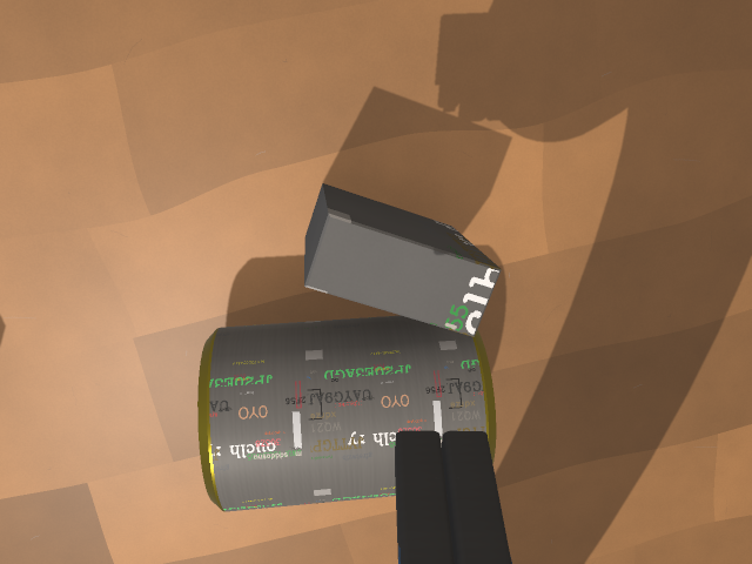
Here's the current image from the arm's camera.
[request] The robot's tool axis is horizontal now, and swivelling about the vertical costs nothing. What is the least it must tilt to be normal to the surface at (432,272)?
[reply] 90 deg
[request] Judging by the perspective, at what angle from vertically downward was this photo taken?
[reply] 17 deg
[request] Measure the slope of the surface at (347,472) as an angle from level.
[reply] 13 deg
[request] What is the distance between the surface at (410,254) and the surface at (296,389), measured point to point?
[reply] 2.6 inches
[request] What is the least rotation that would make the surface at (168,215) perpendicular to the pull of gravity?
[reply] 0 deg
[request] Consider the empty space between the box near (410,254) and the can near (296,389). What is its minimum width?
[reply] 0.3 inches
